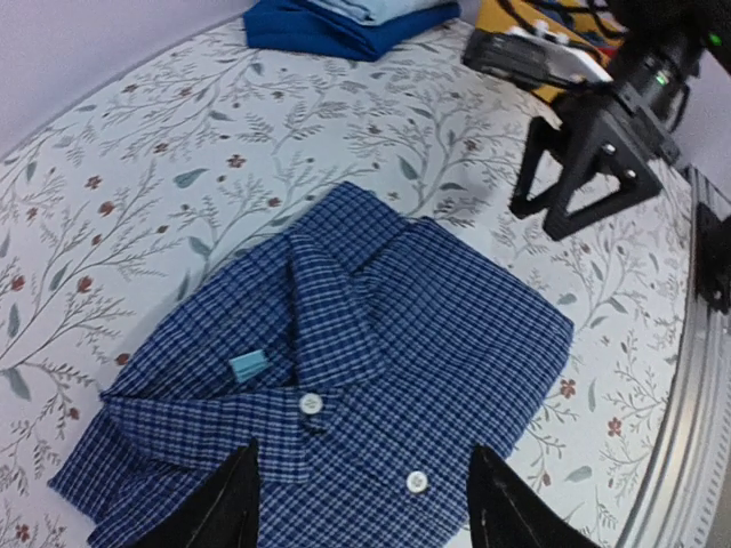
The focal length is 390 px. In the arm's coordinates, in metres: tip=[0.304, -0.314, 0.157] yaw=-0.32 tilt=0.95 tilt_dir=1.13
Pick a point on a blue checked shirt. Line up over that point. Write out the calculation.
Blue checked shirt: pixel (430, 354)
Spot straight below the gripper: (328, 463)
Offset right in the picture ≈ 0.065 m
Offset up in the picture ≈ 0.070 m
Picture right, in the arm's axes = (cos(yaw), sin(yaw)) = (cos(-0.32), sin(-0.32)) = (0.949, -0.315)
Picture up, in the arm's axes = (-sin(yaw), cos(yaw)) = (0.315, 0.949)
Move = offset right × picture right + offset up × picture up = 0.065 × (0.949, -0.315) + 0.070 × (0.315, 0.949) = (0.084, 0.046) m
Goal = tip + move = (0.304, -0.314) + (0.084, 0.046) = (0.388, -0.268) m
Distance to move = √(0.084² + 0.046²) = 0.096 m
Lined up to begin with (within 0.02 m)? 0.096 ≥ 0.02, so no
